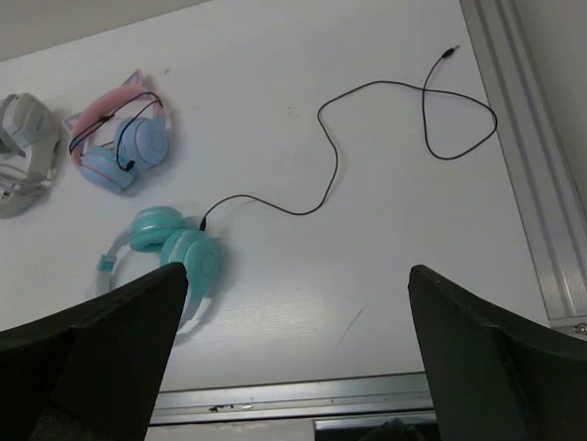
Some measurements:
the spot at pixel (560, 21) distance to camera (inches): 19.6
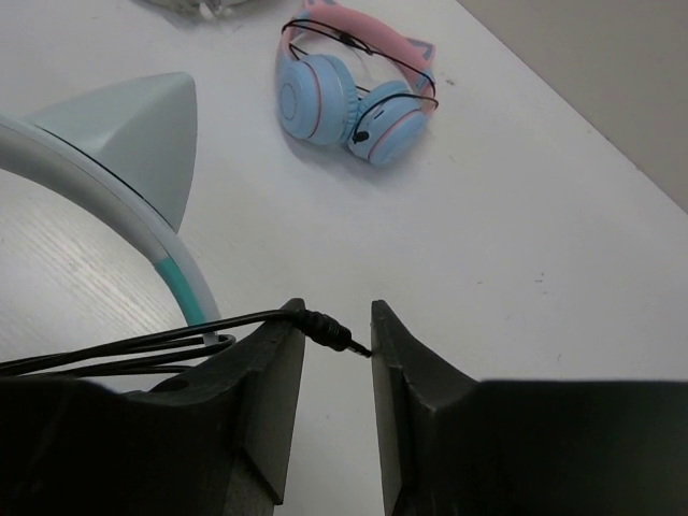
the spot at pixel (602, 375) distance to camera (inches): 18.0
